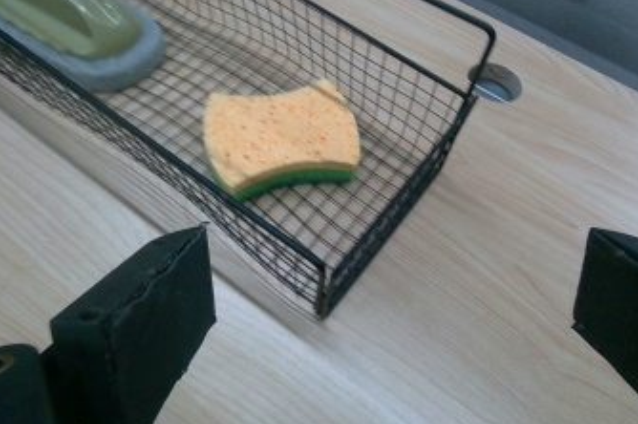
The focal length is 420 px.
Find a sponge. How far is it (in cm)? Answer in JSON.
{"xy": [281, 138], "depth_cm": 27.1}
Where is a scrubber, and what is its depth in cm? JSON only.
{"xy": [88, 31], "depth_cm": 29.0}
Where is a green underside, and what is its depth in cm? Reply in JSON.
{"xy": [314, 174], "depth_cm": 27.7}
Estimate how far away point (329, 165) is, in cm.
27.1
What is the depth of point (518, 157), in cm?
32.6
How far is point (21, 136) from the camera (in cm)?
28.5
